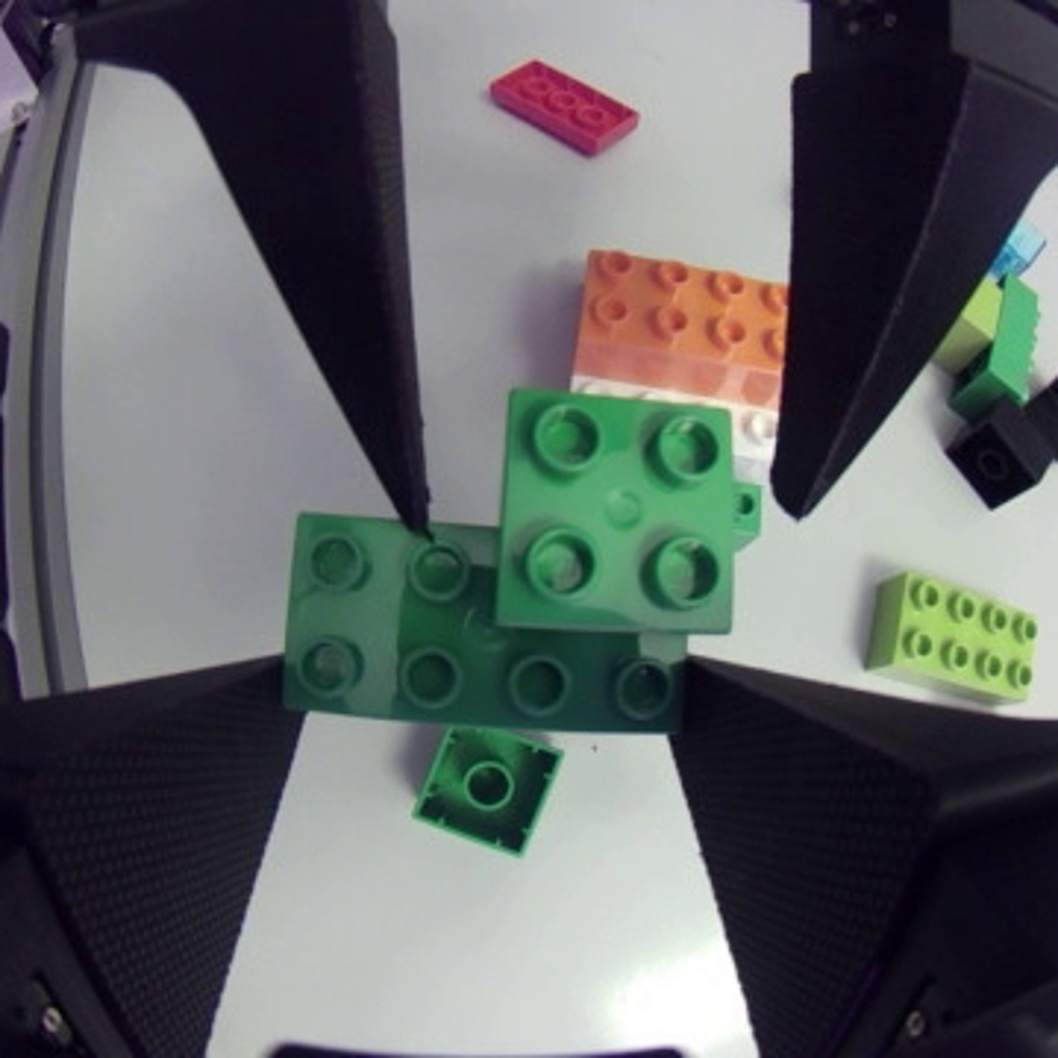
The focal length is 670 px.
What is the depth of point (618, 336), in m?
0.166
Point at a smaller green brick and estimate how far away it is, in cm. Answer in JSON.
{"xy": [953, 642], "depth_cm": 17.1}
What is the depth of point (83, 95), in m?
0.295
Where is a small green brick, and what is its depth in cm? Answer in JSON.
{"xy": [615, 486], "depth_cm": 9.5}
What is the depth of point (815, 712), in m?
0.067
